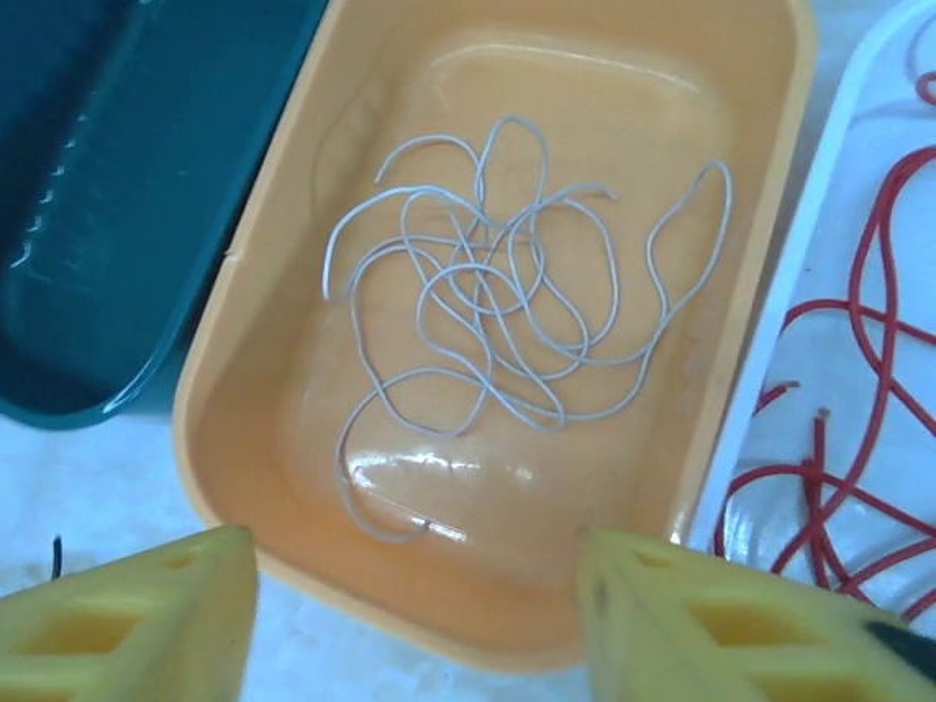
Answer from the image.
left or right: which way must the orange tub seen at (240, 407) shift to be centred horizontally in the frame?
right
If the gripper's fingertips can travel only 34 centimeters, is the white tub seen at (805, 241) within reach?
yes
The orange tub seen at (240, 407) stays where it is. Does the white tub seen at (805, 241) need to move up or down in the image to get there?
down
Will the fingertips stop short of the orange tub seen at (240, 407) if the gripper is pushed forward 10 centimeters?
yes
